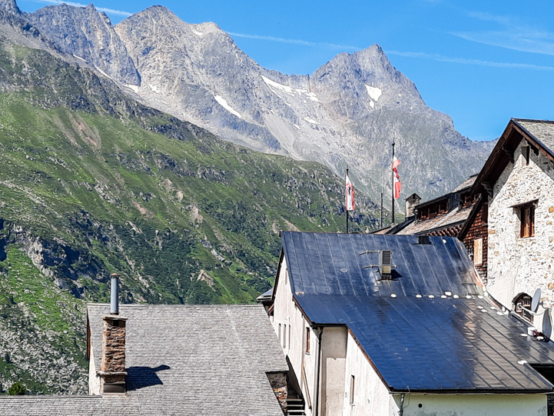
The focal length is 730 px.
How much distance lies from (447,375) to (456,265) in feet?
40.3

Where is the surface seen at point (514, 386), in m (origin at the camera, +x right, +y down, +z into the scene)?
(7.68, 5.77, 22.88)

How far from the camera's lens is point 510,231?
3211 centimetres

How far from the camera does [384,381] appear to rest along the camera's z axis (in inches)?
907

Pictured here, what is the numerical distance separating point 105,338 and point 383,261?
13.2m

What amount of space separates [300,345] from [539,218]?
11463 mm

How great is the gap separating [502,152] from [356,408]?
44.9ft

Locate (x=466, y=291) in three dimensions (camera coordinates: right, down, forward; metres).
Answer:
(8.93, 3.96, 33.91)

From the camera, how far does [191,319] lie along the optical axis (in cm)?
3563

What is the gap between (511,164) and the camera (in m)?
32.7

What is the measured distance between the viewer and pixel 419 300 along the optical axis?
108ft

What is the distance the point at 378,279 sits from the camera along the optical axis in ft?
111

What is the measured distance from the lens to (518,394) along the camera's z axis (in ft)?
75.5

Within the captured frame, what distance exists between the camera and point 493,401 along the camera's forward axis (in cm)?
2296

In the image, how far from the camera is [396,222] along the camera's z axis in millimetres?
70325

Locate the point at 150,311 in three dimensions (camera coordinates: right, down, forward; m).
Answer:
(-6.01, 5.10, 35.45)
